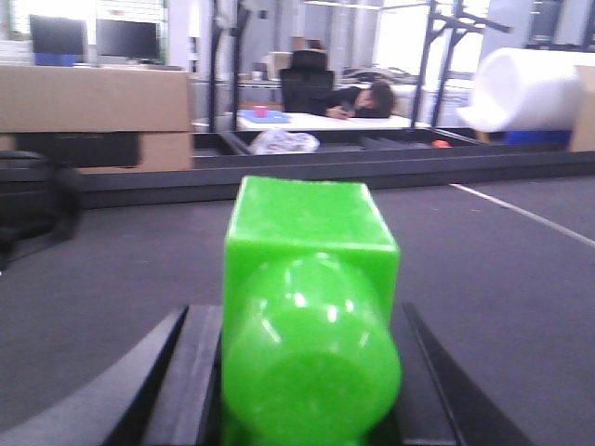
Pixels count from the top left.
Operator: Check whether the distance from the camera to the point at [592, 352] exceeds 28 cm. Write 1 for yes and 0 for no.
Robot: 1
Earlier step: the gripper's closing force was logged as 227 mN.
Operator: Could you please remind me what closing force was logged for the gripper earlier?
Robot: The logged closing force was 227 mN.
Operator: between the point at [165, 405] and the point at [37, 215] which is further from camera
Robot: The point at [37, 215]
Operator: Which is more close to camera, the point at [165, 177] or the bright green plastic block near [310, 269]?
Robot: The bright green plastic block near [310, 269]
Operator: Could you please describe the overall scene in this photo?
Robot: A glossy bright green object is held close to the camera between dark gripper fingers, above a dark flat surface. Behind it are a raised dark edge, cardboard boxes and a large white roll. Farther back, a person with dark hair leans over in a bright room that looks like a workspace or lab.
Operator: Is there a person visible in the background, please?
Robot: Yes, there is.
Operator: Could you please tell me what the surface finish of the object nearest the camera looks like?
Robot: Smooth and shiny
